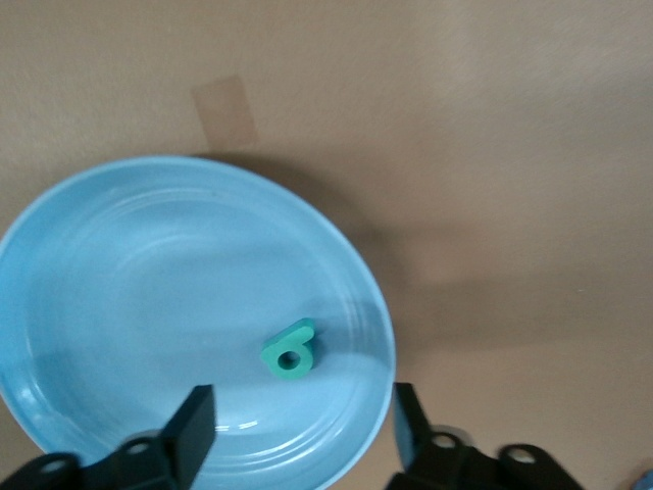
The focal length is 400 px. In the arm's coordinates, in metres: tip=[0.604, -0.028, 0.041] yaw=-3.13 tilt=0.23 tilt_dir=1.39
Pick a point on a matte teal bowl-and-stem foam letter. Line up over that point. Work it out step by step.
Matte teal bowl-and-stem foam letter: pixel (291, 350)
Where the gripper would land: (312, 347)
Gap right in the image ≈ -0.011 m
Gap up in the image ≈ -0.001 m
Image right, in the arm's axes = (cos(yaw), sin(yaw)) = (cos(-3.13), sin(-3.13)) = (-1.000, -0.012)
Image up, in the arm's axes = (-sin(yaw), cos(yaw)) = (0.012, -1.000)
Move = gap right × image right + gap up × image up = -0.011 × (-1.000, -0.012) + (-0.001) × (0.012, -1.000) = (0.011, 0.001) m
Target = tip + move = (0.604, -0.028) + (0.011, 0.001) = (0.615, -0.027) m
Length of the move = √(0.011² + 0.001²) = 0.011 m
Lined up before moving (within 0.02 m)? 0.011 < 0.02, so yes
